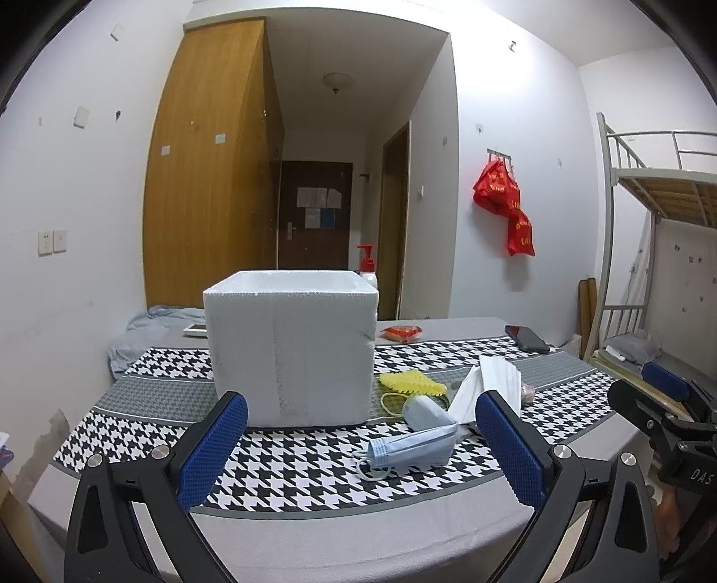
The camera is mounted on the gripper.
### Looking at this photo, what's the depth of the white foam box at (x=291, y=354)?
0.9 feet

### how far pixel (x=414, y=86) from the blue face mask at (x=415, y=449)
8.7 feet

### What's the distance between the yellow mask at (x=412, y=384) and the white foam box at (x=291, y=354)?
0.6 feet

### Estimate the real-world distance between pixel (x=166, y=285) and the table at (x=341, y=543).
5.5 feet

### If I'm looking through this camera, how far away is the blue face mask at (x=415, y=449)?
0.8 feet

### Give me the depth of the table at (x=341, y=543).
0.5 feet

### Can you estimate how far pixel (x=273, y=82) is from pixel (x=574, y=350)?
11.6 feet

